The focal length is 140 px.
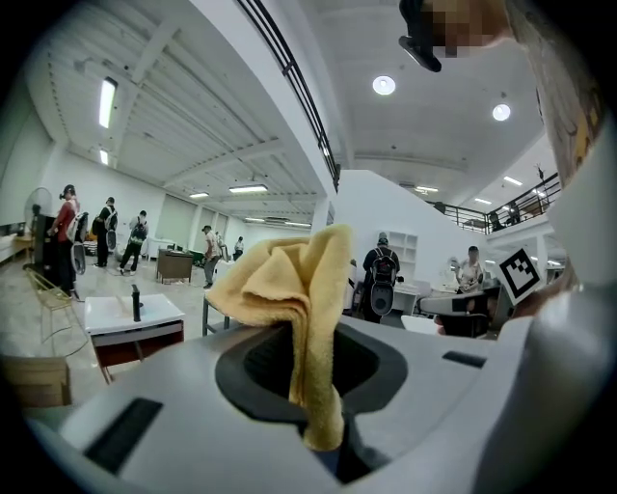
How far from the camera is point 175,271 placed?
2.811 m

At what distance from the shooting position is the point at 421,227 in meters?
3.105

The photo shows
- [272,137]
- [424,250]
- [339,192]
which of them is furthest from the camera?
[339,192]

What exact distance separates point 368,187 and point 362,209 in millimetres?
724

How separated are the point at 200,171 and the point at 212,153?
2.004 ft

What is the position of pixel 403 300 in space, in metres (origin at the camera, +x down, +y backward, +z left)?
(1.334, -3.017, -2.306)

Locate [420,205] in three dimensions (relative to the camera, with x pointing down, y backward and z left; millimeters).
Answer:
(-1028, -3195, -2967)

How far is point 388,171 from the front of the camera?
21.984 feet

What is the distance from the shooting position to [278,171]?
2834 mm

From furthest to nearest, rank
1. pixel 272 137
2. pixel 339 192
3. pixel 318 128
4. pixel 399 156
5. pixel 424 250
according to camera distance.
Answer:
pixel 399 156 → pixel 339 192 → pixel 424 250 → pixel 318 128 → pixel 272 137

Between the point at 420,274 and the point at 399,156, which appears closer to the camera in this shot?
the point at 420,274

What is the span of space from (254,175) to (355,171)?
2.977 meters

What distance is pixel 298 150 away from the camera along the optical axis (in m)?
1.781

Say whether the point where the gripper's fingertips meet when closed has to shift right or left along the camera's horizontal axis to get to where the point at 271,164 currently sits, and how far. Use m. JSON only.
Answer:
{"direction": "left", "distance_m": 0.716}

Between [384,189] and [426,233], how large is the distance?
1.599 meters

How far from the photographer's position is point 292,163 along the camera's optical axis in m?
2.509

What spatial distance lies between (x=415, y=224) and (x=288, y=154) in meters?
3.319

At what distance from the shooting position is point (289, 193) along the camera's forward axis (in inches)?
153.88

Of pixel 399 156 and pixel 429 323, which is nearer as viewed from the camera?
pixel 429 323

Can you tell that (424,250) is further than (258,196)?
No

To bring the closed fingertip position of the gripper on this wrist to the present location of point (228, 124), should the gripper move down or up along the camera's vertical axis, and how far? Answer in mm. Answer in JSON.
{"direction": "up", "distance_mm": 1766}

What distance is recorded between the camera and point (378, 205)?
3.561 metres

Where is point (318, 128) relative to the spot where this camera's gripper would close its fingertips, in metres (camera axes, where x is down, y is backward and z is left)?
(-2.430, -2.398, -0.218)

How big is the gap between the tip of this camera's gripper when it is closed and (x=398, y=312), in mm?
4017

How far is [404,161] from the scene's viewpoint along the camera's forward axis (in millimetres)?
5662

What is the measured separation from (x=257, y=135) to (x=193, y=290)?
3.436 m

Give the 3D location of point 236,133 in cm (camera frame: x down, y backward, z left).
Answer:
(-169.0, -176.1, 107.1)
